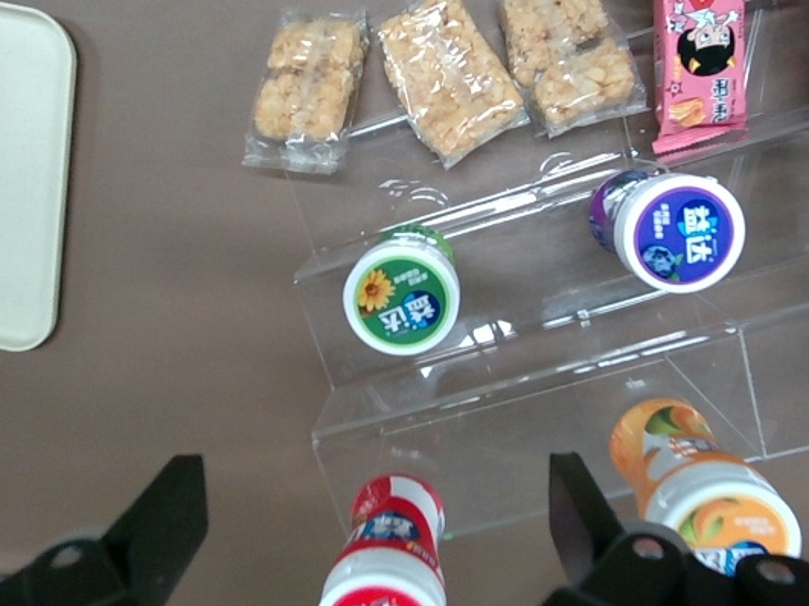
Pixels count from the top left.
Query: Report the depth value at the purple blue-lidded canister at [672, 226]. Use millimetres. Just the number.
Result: 264
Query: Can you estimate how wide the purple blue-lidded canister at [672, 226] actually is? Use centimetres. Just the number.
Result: 5.3
